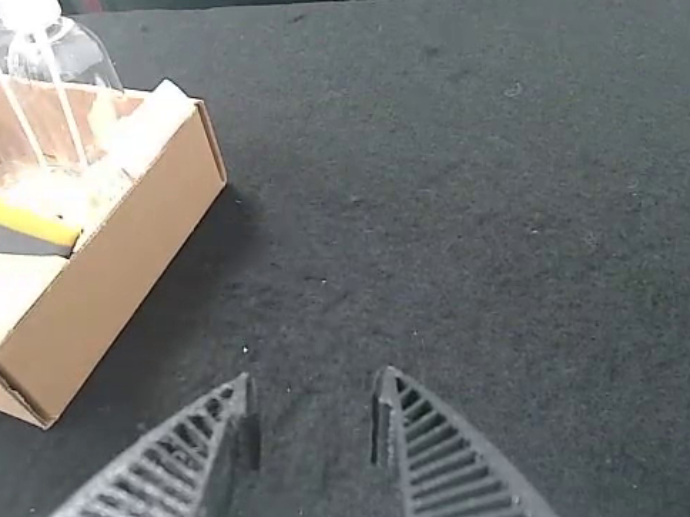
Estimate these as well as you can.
- Pixel x=94, y=398 is how far from the camera in centimetres?
= 27.6
- what is distance of pixel x=134, y=185 to the camera
Measure in centimetres.
= 29.2
- I'd like the distance from the camera to pixel x=662, y=141. Measure in centimetres.
= 32.6
